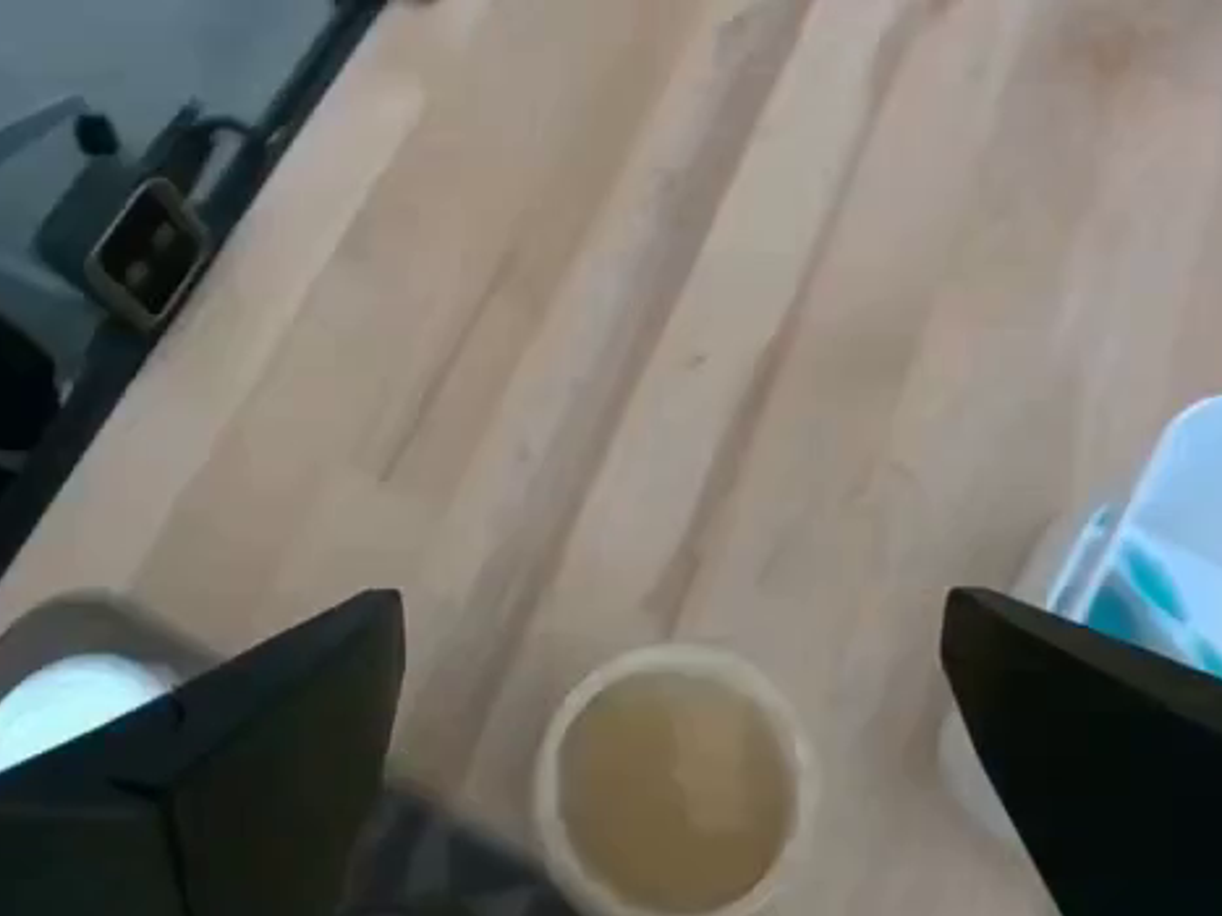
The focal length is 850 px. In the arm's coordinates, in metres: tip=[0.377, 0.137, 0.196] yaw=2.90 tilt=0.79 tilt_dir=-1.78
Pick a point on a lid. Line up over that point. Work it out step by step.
Lid: pixel (671, 770)
Where the gripper would land: (649, 722)
Gap right in the picture ≈ 0.005 m
Gap up in the picture ≈ -0.010 m
Picture right, in the arm's axes = (cos(yaw), sin(yaw)) = (cos(2.90), sin(2.90)) = (-0.971, 0.239)
Picture up, in the arm's axes = (-sin(yaw), cos(yaw)) = (-0.239, -0.971)
Move = gap right * picture right + gap up * picture up = 0.005 * (-0.971, 0.239) + (-0.010) * (-0.239, -0.971) = (-0.002, 0.011) m
Target = tip + move = (0.377, 0.137) + (-0.002, 0.011) = (0.375, 0.148) m
Length of the move = sqrt((-0.002)^2 + 0.011^2) = 0.011 m
Already lined up (within 0.02 m)? 0.011 < 0.02, so yes
